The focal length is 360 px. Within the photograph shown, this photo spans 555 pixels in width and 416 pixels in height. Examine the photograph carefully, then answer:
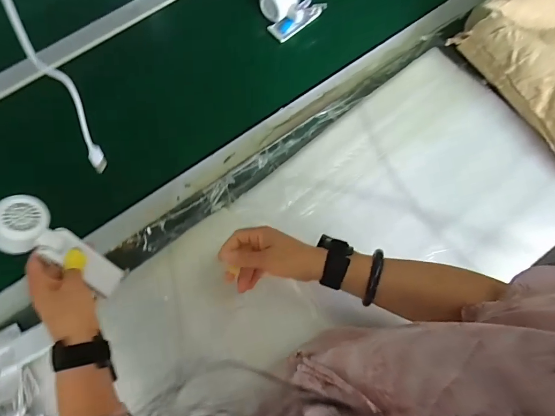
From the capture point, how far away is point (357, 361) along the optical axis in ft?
1.08

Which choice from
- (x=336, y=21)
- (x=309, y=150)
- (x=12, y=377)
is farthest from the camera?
(x=336, y=21)

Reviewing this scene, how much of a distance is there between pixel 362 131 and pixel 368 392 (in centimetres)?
43.7

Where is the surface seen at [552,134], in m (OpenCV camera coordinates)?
(0.433, -0.120, 0.644)

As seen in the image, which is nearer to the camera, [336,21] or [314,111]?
[314,111]

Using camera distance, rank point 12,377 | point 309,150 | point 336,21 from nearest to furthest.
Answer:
point 12,377 < point 309,150 < point 336,21

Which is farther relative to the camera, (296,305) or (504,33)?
(504,33)

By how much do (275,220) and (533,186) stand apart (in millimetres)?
422

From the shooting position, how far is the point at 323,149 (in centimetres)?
63.0

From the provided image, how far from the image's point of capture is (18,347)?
1.564 feet

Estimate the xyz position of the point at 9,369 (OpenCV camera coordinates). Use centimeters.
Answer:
(-36.8, 22.1, 46.0)

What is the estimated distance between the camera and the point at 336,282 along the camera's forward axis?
0.45 m

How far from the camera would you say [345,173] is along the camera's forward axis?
607 millimetres

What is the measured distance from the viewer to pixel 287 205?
58.3 cm

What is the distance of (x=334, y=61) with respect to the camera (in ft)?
2.79

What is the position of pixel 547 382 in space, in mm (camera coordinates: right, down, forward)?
(153, 100, 235)

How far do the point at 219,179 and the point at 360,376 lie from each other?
14.66 inches

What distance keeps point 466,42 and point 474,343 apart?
1.902 feet

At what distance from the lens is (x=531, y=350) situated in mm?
244

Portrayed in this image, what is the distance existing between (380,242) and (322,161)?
6.25 inches

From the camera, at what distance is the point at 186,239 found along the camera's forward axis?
1.857ft

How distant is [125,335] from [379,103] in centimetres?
55.7
